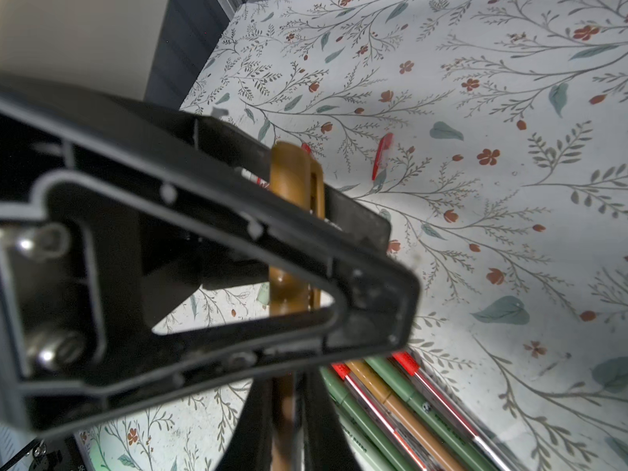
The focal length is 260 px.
What's the distance to pixel (599, 369) from the camera position (cm)? Answer: 18.2 cm
please estimate depth for pixel (576, 419)
I need it in cm. Answer: 17.9 cm
Work out which of pixel (544, 344) and the loose red cap seen at (382, 157) is closer to the camera. Answer: pixel (544, 344)
From where the camera is, is pixel (388, 39) the more distant one compared to pixel (218, 17)? (Y/N) Answer: N
Please identify which of pixel (379, 207) and pixel (445, 390) is nearest the camera. Answer: pixel (445, 390)
Measure how far pixel (544, 344) and the loose red cap seen at (382, 157) are from each other. I need it in cm. Answer: 19.2 cm
